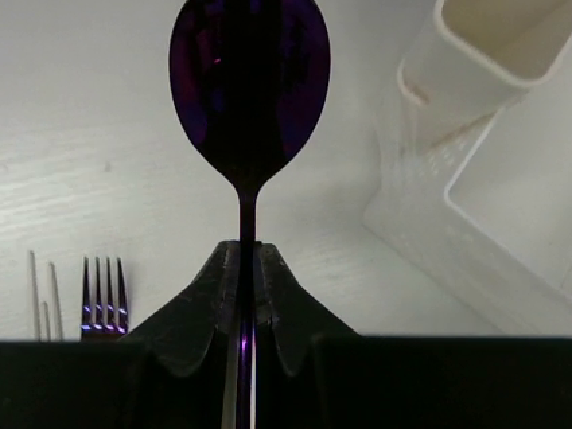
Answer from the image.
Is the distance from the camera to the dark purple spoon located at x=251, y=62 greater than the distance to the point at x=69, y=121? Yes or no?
No.
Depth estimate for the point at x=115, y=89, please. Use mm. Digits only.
283
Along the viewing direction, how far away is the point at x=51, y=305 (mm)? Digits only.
266
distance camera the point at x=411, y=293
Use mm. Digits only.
304
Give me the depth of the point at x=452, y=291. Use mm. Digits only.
306
